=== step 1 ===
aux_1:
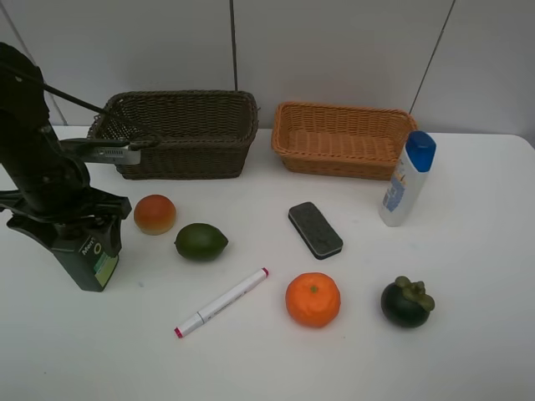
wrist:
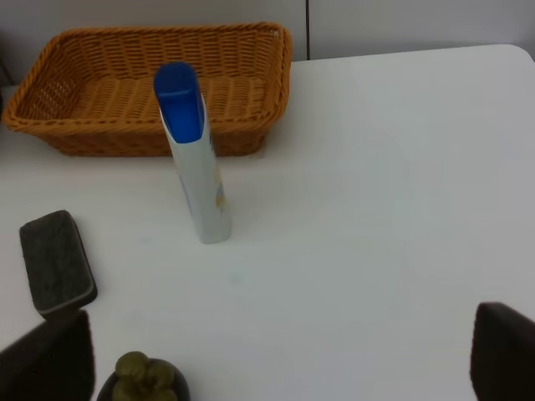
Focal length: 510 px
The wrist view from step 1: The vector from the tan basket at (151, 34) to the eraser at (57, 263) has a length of 31 cm.
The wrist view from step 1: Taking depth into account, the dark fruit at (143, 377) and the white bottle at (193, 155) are 16 cm apart.
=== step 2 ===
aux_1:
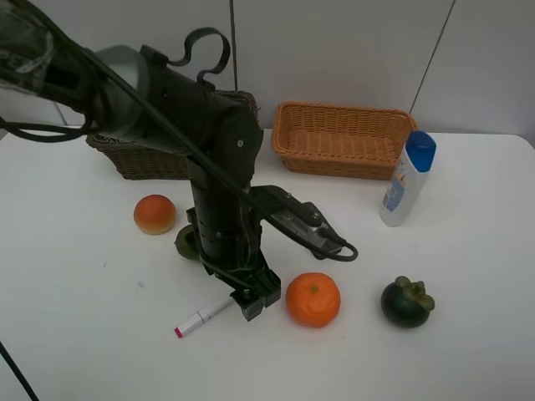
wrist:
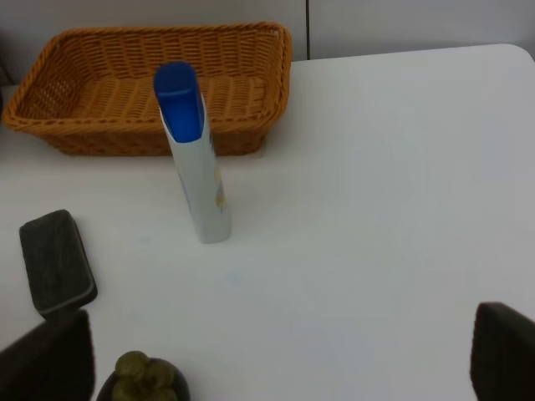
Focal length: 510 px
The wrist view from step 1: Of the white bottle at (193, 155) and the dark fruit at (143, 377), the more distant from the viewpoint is the white bottle.
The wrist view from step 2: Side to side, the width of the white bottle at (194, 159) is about 3 cm.
